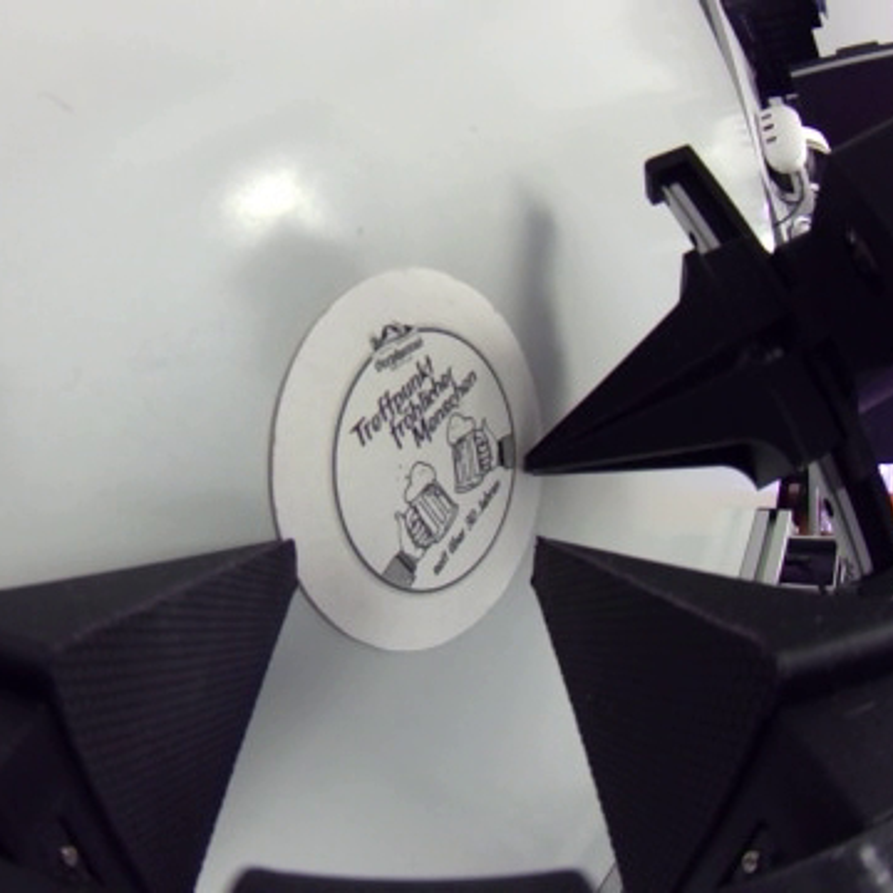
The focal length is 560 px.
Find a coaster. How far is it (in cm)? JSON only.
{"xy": [413, 460], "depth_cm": 14.4}
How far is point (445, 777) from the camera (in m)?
0.15
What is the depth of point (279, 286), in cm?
11.7
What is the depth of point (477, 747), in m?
0.16
